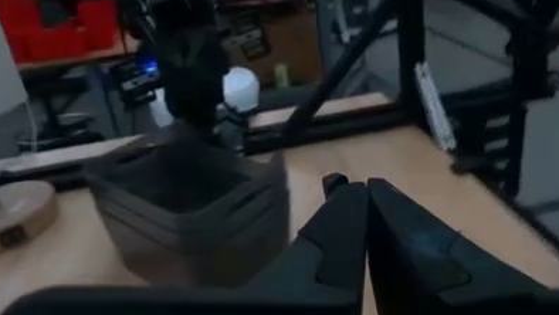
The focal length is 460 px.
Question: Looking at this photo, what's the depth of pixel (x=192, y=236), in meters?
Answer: Pixel (x=192, y=236) sits about 0.415 meters away.

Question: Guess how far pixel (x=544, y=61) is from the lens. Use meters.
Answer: Approximately 0.797 meters.

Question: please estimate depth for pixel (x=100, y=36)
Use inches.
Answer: Looks like 92.3 inches.

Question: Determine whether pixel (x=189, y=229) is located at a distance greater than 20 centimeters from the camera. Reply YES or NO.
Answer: YES.

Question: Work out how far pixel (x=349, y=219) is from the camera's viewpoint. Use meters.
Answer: It's roughly 0.082 meters from the lens.

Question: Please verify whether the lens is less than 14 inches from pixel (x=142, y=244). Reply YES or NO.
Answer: NO.

